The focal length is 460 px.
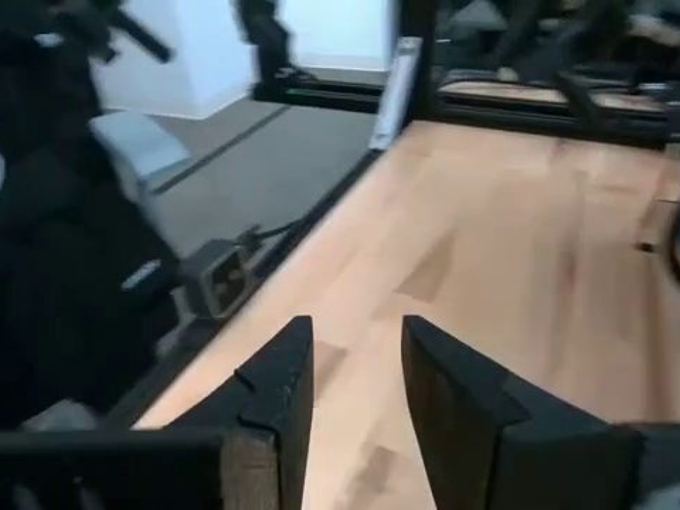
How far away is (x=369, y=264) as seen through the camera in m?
0.404

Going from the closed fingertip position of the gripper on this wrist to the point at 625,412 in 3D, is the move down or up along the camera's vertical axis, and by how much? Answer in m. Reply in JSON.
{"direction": "down", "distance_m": 0.076}

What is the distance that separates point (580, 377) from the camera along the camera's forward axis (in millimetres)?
303

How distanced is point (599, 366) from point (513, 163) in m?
0.300

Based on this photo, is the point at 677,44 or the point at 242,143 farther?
the point at 242,143

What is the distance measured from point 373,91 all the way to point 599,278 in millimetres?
459

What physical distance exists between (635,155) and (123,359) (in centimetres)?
79.0

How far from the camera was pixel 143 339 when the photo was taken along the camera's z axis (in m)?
0.792

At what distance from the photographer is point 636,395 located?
0.955 feet

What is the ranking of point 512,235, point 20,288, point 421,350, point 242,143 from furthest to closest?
point 242,143
point 20,288
point 512,235
point 421,350

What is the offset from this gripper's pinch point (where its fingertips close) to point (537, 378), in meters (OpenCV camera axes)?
(0.122, 0.061, 0.193)

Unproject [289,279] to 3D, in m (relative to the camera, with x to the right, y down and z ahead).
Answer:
(-0.043, 0.021, 0.389)

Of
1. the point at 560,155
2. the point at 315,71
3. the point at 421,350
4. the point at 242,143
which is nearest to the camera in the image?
the point at 421,350

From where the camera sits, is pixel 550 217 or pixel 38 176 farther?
pixel 38 176

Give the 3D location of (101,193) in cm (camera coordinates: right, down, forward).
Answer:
(-47.2, -12.1, 88.1)

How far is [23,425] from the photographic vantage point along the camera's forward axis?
2.080 ft

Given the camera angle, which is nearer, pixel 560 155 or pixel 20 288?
pixel 560 155

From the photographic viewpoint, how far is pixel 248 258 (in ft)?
1.189

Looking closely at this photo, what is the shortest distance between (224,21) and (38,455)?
3.330 m

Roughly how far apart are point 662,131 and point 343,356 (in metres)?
0.499

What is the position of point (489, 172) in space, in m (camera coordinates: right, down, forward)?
(0.169, -0.094, 0.534)

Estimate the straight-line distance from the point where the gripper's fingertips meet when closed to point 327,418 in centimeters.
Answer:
19.2

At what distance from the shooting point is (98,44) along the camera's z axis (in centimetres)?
65.2

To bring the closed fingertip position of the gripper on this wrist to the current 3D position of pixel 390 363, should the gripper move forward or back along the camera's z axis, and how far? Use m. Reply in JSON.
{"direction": "forward", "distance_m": 0.206}

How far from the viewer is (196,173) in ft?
7.770

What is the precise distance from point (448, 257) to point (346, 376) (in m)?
0.156

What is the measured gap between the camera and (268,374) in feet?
0.238
